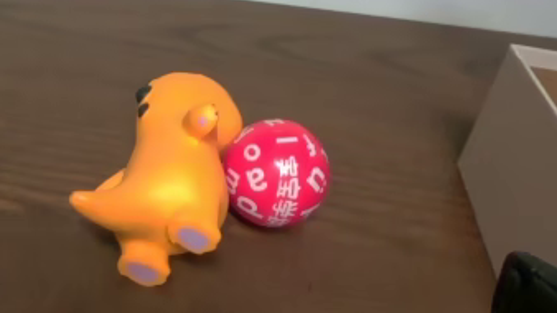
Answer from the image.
A box must be placed so both the orange dinosaur and the red numbered ball are to its left in the image. Which one should it sit just beside, the red numbered ball or the orange dinosaur?
A: the red numbered ball B: the orange dinosaur
-> A
If the orange dinosaur were shoved sideways into the red numbered ball, which side of the orange dinosaur would take the hit, right or left, as the camera sees it?
A: right B: left
-> A
